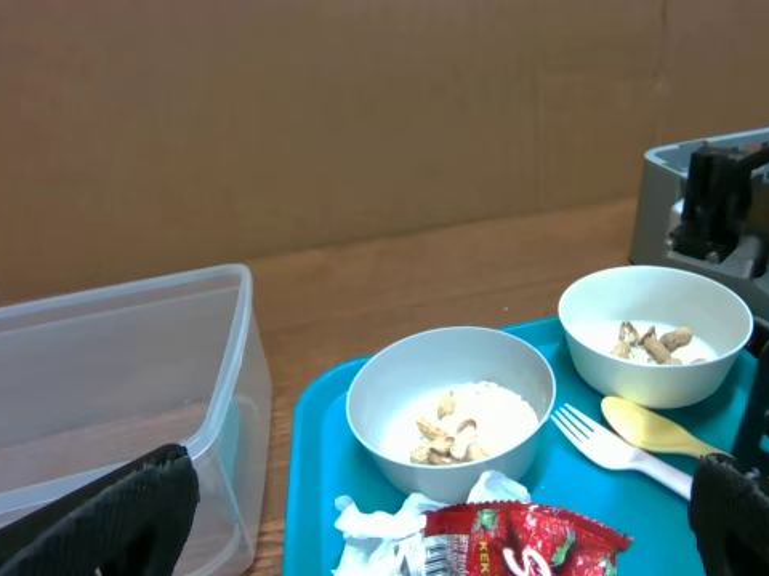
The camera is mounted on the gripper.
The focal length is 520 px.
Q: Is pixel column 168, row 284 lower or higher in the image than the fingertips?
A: higher
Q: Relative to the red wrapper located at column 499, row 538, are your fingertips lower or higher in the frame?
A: higher
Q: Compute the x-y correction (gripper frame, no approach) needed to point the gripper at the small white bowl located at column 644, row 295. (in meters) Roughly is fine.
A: right by 0.15 and down by 0.11
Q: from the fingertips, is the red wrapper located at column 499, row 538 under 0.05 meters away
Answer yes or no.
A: no
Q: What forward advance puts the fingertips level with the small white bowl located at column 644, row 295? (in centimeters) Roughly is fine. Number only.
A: 28
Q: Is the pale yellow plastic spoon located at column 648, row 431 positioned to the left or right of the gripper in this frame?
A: right
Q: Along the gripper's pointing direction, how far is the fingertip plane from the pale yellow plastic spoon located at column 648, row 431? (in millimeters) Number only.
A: 169
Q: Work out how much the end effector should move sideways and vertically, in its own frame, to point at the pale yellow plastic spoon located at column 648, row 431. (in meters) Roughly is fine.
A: right by 0.12 and down by 0.14
